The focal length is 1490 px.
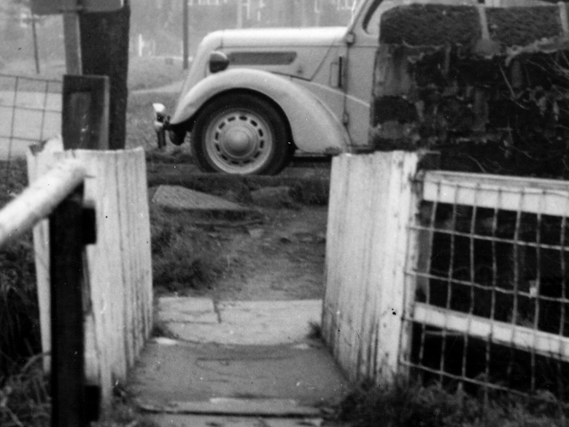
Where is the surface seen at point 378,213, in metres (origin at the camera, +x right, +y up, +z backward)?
(0.40, 0.00, -6.44)

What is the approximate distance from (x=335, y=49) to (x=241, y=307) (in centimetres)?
480

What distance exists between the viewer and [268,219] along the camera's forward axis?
1143 cm

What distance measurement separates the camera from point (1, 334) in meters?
7.15

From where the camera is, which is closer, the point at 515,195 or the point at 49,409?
the point at 49,409

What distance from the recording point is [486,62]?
7397mm

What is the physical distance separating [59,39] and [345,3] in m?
14.1

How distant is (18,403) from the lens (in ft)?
16.2

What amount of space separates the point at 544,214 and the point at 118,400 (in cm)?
174

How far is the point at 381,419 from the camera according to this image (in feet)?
18.5

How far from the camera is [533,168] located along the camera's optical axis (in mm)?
7252

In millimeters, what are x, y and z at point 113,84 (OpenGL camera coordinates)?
(-1350, 1023, -12012)

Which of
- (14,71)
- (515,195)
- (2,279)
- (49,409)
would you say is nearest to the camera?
(49,409)

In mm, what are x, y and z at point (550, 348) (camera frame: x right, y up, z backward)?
(964, -490, -5366)

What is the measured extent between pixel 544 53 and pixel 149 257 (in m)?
2.26

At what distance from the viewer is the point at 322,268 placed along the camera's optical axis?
407 inches

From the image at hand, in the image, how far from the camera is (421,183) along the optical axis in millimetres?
6009

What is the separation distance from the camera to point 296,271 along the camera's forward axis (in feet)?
33.3

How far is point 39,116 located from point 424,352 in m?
13.9

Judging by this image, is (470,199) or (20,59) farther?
(20,59)

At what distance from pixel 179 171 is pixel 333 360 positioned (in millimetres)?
5828

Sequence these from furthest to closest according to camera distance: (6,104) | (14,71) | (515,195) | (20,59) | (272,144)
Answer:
(20,59), (14,71), (6,104), (272,144), (515,195)
